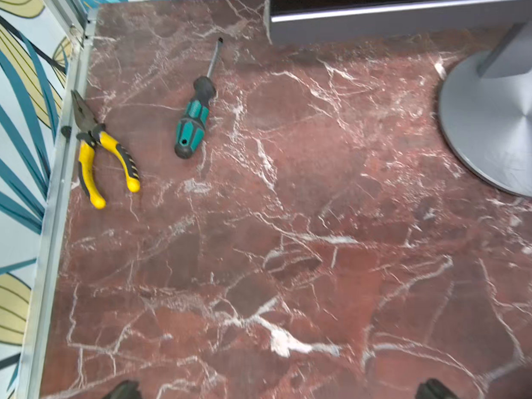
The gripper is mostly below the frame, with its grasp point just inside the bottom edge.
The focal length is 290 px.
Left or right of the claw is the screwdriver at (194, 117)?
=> That's left.
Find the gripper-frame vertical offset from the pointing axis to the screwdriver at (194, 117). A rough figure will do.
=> Shift 5 cm up.
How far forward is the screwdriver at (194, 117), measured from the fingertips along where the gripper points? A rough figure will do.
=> Around 28 cm to go.
